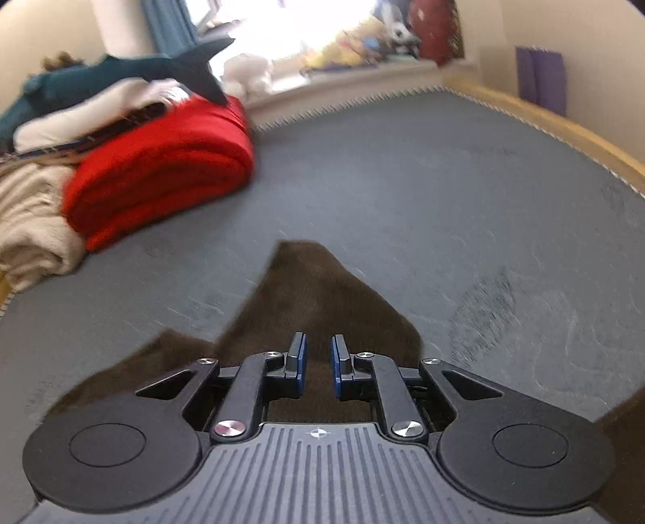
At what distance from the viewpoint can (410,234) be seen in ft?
1.55

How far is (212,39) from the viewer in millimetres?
655

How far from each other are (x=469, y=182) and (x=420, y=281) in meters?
0.29

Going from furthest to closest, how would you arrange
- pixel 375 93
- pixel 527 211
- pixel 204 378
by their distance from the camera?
pixel 375 93, pixel 527 211, pixel 204 378

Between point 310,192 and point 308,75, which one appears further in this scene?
point 308,75

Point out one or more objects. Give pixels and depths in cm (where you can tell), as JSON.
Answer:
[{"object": "pants", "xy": [315, 298]}, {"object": "dark plush shark", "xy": [121, 69], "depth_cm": 65.9}]

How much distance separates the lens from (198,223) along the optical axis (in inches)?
27.22

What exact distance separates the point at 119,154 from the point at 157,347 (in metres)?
0.55

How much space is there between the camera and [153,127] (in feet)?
2.23

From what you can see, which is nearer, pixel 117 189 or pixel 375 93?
pixel 117 189

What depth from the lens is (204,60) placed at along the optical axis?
2.272 feet

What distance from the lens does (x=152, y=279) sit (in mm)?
575

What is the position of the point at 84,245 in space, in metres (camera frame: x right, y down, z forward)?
(-0.767, -0.073, 0.792)

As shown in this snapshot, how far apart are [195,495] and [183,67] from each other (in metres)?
0.99

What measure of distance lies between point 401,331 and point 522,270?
199mm

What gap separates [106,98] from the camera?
623mm

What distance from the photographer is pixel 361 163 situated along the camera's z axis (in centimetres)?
70.1

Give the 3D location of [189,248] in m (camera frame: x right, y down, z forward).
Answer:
(-0.274, -0.041, 0.619)
